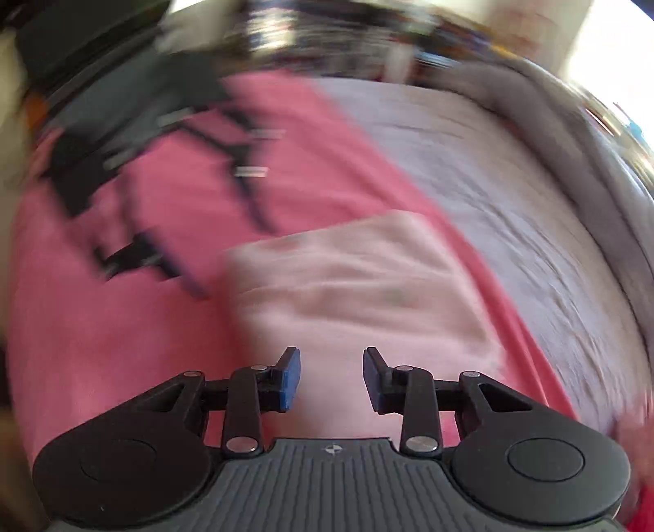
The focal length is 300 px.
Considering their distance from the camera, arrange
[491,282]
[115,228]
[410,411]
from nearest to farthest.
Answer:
[410,411] < [115,228] < [491,282]

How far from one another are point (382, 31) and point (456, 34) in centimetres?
58.4

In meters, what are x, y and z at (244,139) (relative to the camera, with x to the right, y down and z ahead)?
(-0.057, -0.090, 0.172)

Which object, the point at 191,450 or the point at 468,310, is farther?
the point at 468,310

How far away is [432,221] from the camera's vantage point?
0.366 m

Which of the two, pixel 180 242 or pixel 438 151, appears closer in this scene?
pixel 180 242

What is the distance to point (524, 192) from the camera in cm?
51.7

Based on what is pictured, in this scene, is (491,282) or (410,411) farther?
(491,282)

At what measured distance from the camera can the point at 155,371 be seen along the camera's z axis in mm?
190

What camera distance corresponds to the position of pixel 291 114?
40.5 cm

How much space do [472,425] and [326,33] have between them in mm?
1606

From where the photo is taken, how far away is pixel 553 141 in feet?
1.925

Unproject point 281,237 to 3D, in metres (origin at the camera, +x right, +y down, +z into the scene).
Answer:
(-0.046, -0.038, 0.259)

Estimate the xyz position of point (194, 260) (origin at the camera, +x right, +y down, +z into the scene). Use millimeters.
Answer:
(-123, -18, 247)

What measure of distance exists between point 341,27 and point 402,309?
1.520 metres

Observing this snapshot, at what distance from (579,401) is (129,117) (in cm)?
54.4

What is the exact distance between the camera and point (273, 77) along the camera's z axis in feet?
1.528

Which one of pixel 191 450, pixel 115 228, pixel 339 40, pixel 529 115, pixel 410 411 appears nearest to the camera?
pixel 191 450

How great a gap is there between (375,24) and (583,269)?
146.3 centimetres

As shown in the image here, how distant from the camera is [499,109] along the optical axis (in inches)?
28.19

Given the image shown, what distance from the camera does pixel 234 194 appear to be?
294mm

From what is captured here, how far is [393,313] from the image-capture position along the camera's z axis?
223 mm

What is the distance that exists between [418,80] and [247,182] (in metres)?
1.813
